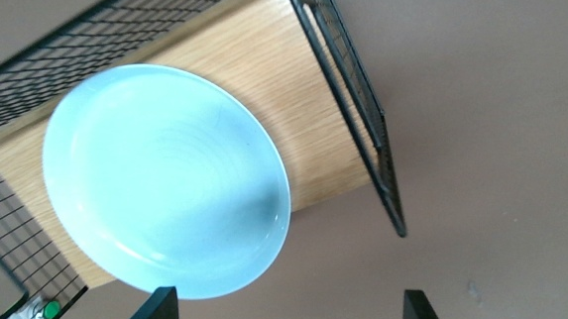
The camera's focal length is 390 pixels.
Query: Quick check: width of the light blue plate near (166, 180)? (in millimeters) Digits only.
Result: 185
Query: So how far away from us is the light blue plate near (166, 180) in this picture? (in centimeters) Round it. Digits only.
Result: 29
